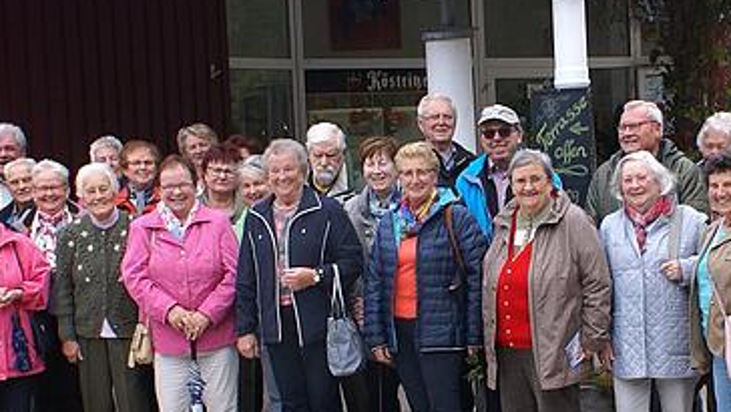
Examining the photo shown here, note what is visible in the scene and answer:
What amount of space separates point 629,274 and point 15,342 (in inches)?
121

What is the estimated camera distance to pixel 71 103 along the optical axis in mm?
11735

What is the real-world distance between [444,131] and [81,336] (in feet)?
6.96

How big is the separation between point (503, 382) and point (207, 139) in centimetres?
241

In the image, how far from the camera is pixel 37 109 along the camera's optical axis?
11389 mm

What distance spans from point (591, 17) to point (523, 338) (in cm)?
633

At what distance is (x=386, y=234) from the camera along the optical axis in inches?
287

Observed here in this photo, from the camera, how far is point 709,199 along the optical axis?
6.69 m

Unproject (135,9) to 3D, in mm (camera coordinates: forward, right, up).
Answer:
(12441, -1838, 1575)

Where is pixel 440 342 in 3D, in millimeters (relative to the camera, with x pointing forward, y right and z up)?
(7105, 345, -625)

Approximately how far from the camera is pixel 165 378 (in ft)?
25.4

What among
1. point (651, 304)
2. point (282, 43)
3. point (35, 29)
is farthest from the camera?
point (282, 43)

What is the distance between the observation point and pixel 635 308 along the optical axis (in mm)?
6875

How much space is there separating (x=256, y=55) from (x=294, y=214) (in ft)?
20.0

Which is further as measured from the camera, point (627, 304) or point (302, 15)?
point (302, 15)

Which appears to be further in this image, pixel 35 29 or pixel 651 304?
pixel 35 29

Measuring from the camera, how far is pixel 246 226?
24.5ft

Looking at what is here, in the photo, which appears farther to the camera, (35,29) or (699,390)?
(35,29)

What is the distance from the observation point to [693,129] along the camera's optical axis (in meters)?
11.9

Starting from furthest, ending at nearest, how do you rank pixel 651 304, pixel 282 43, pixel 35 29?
pixel 282 43
pixel 35 29
pixel 651 304

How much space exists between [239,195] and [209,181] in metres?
0.35

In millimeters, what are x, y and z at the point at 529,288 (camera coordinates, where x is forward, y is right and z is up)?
(6881, 727, -365)

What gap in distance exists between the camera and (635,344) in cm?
689
